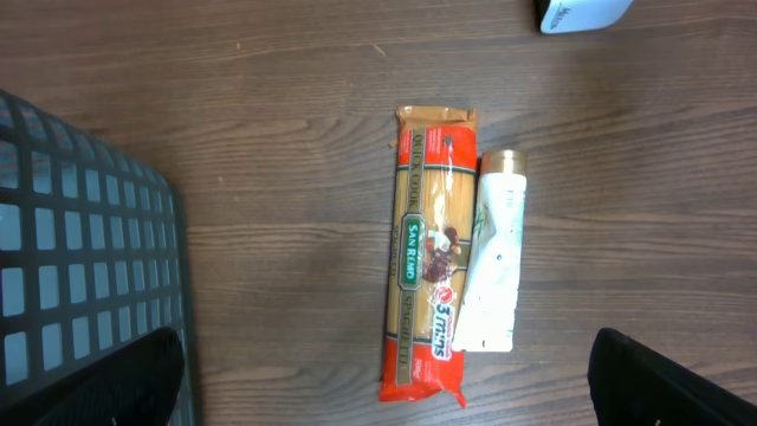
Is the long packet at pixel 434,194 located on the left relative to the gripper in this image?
Nope

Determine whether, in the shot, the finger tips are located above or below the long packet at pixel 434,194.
Below

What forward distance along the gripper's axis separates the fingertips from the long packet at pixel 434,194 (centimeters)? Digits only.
30.1

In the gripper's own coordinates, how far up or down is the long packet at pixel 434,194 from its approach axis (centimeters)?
down: 8.7

